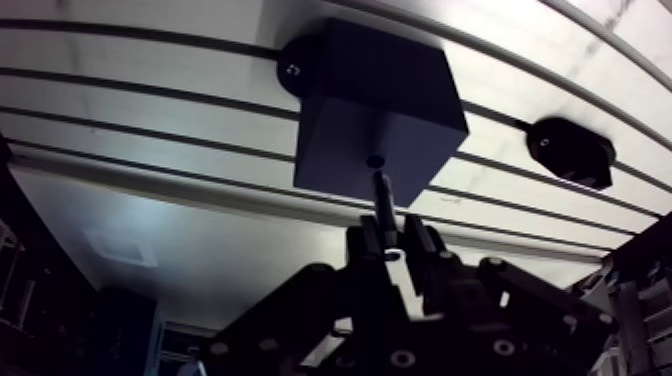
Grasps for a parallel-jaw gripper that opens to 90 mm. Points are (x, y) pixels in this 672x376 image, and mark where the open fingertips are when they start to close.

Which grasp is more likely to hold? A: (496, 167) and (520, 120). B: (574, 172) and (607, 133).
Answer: B

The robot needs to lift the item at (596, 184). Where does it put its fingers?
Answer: [[544, 171], [629, 135]]

